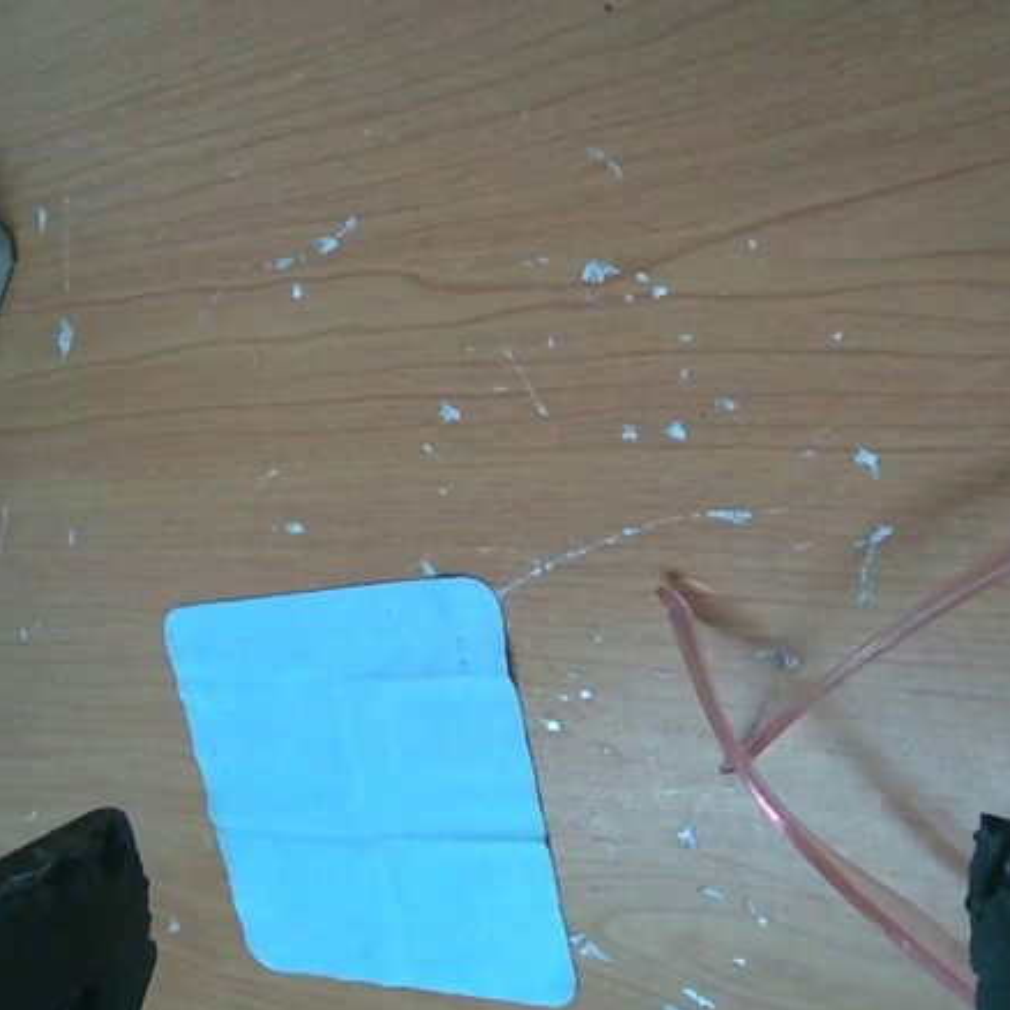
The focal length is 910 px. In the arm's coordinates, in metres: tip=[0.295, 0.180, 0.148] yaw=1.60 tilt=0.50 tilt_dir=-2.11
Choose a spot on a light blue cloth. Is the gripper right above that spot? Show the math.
Light blue cloth: at (356, 715)
Going straight down, the gripper lands at: (804, 567)
Error right in the picture ≈ -0.135 m
Error up in the picture ≈ -0.061 m
Picture right, in the arm's axes = (cos(yaw), sin(yaw)) = (cos(1.60), sin(1.60)) = (-0.029, 1.000)
Picture up, in the arm's axes = (-sin(yaw), cos(yaw)) = (-1.000, -0.029)
Move = error right × picture right + error up × picture up = -0.135 × (-0.029, 1.000) + (-0.061) × (-1.000, -0.029) = (0.065, -0.133) m
New position = tip + move = (0.295, 0.180) + (0.065, -0.133) = (0.360, 0.047) m
Length of the move = √(0.065² + (-0.133)²) = 0.148 m
Lined up (within 0.02 m)? 0.148 ≥ 0.02, so no
